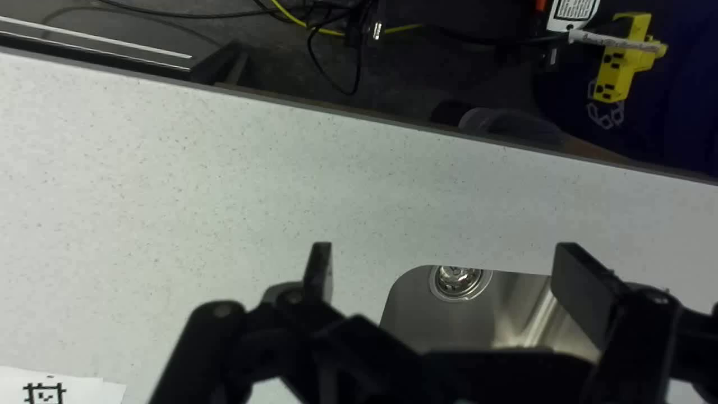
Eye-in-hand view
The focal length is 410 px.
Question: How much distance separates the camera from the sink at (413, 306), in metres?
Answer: 0.711 metres from the camera.

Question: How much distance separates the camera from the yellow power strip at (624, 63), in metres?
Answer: 0.520 metres from the camera.

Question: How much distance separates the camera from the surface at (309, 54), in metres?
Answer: 1.119 metres from the camera.

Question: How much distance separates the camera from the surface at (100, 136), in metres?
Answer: 0.357 metres from the camera.

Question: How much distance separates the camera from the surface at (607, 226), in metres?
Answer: 0.512 metres from the camera.

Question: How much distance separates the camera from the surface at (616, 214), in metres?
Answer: 0.507 metres from the camera.

